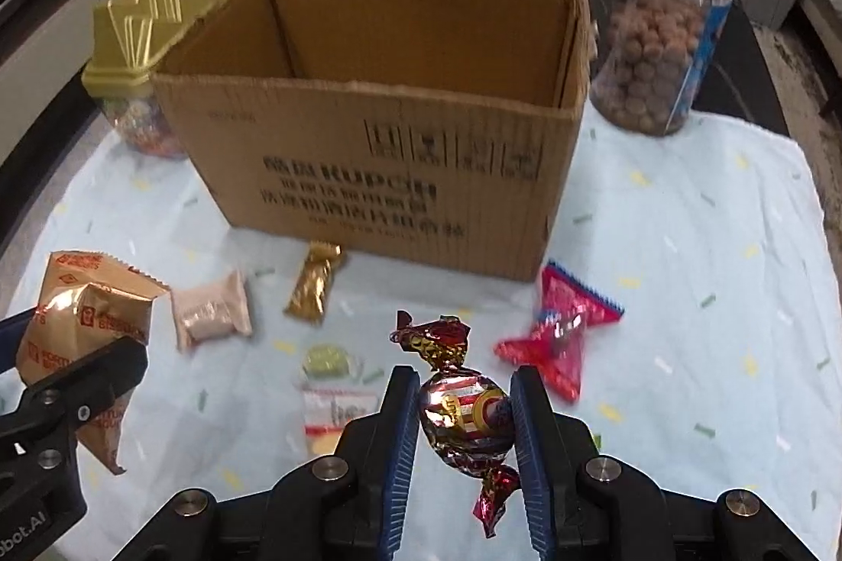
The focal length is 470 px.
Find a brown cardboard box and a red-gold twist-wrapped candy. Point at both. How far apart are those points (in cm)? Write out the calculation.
Brown cardboard box: at (387, 108), depth ≈ 19.8 cm
Red-gold twist-wrapped candy: at (464, 407), depth ≈ 11.0 cm
Offset in the image plane ≈ 10.7 cm
Depth offset = 19.8 − 11.0 = 8.8 cm
Distance = √(offset in the image plane² + depth offset²) = √(10.7² + 8.8²) = 13.9 cm
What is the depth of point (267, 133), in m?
0.230
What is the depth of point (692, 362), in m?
0.283
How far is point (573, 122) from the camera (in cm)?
18.7
